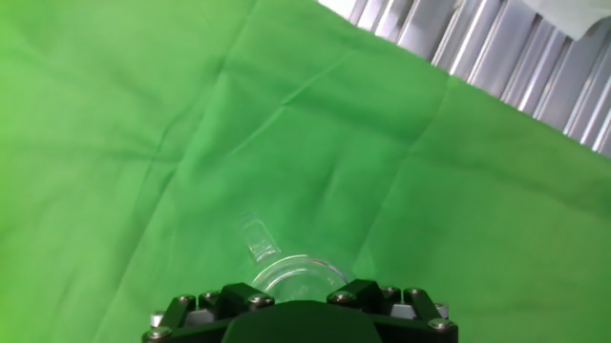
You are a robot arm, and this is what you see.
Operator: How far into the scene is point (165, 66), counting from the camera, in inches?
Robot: 13.5in
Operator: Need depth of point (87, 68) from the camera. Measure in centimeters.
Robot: 33.0cm
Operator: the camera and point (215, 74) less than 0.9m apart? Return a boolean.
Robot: true
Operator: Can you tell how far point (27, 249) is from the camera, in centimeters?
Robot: 33.7cm
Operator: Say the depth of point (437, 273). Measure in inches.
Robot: 16.2in
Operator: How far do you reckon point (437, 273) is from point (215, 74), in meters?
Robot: 0.273m
